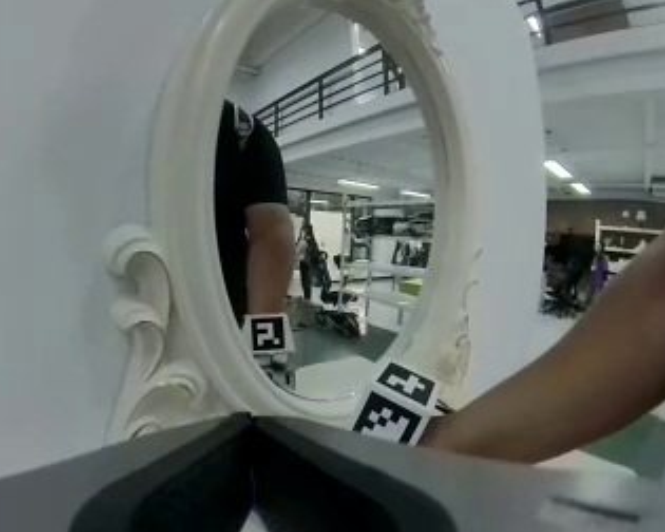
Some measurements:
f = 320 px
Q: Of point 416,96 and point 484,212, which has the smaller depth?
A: point 416,96
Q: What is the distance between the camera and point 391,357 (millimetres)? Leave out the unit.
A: 560
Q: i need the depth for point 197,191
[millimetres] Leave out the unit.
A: 255
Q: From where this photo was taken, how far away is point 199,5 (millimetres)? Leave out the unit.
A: 267
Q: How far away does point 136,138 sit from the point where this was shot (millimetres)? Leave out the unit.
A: 250
